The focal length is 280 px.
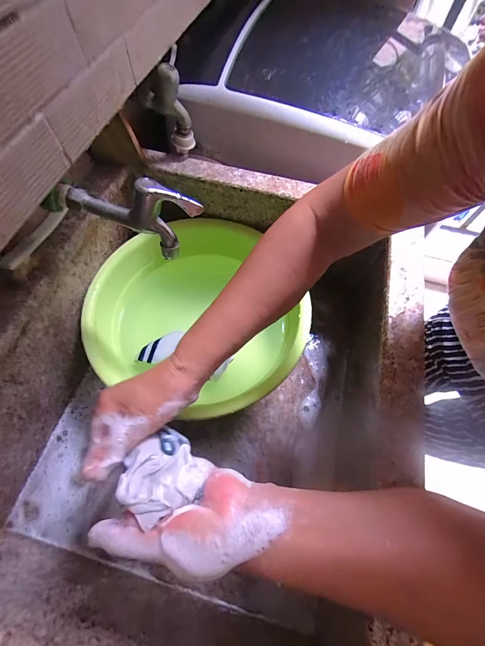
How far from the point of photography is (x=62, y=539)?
0.421 meters

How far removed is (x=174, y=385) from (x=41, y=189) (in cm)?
21.2

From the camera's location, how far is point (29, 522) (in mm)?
428

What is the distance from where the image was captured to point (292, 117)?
1.414 ft

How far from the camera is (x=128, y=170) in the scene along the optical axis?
429mm

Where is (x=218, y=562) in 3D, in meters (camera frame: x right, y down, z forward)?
(-0.017, 0.169, 0.200)

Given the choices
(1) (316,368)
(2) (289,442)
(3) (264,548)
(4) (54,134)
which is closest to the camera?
(3) (264,548)

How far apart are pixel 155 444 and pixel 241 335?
0.430ft

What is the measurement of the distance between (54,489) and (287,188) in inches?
23.35

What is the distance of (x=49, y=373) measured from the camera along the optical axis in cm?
42.1

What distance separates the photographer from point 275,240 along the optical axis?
0.941ft

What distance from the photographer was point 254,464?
46.1 centimetres

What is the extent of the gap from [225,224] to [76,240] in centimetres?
24.6

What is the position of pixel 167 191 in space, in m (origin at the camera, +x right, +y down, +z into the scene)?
(-0.077, -0.135, 0.292)

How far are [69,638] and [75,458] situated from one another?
9.48 inches

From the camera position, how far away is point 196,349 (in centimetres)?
27.5

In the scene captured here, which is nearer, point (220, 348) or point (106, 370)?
point (220, 348)

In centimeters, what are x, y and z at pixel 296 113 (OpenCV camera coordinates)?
(8.0, -31.4, 42.5)

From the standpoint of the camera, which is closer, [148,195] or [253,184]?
[148,195]

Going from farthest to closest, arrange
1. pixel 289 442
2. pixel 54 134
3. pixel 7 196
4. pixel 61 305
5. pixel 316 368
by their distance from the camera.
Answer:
pixel 316 368 → pixel 289 442 → pixel 61 305 → pixel 54 134 → pixel 7 196

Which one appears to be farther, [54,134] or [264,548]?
[54,134]

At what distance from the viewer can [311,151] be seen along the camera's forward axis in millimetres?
541

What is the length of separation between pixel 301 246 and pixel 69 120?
246mm
